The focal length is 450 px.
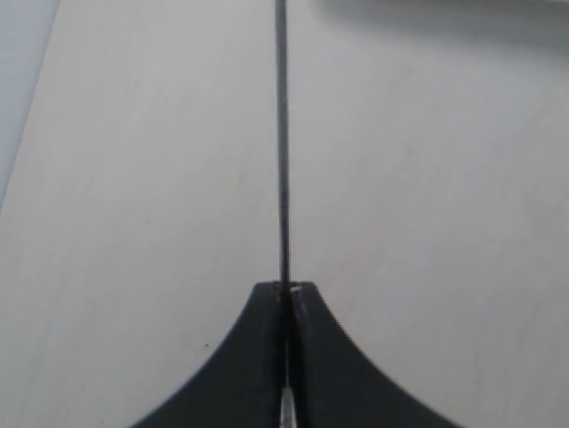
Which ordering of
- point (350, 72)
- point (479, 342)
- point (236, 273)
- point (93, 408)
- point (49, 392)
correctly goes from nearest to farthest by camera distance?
point (479, 342) < point (350, 72) < point (236, 273) < point (93, 408) < point (49, 392)

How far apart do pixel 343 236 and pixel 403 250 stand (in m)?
0.03

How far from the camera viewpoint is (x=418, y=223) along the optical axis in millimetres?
181

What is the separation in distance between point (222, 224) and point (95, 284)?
10.8 centimetres

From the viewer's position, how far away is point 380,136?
191 mm

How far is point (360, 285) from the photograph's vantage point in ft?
0.63

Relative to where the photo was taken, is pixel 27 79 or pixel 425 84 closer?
pixel 425 84

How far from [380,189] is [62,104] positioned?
0.24 meters

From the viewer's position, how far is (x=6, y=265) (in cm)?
34.6

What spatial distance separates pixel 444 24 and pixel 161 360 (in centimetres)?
21.5

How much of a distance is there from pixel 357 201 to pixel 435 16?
0.08 meters

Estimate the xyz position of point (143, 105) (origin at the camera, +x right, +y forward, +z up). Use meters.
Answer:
(-0.086, 0.274, 0.066)

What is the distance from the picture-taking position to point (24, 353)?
1.068 ft

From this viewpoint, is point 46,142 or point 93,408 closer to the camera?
point 93,408

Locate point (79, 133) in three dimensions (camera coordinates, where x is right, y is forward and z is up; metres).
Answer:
(-0.139, 0.307, 0.055)

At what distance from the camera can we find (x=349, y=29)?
0.20 m

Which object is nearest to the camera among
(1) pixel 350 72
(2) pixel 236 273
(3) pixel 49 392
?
(1) pixel 350 72

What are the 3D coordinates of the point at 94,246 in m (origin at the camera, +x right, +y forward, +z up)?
(-0.121, 0.291, -0.020)

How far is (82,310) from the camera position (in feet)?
0.96

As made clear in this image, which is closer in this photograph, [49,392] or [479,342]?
[479,342]

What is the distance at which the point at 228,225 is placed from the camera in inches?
9.19

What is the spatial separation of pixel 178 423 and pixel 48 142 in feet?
1.04

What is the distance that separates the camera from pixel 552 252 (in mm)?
157
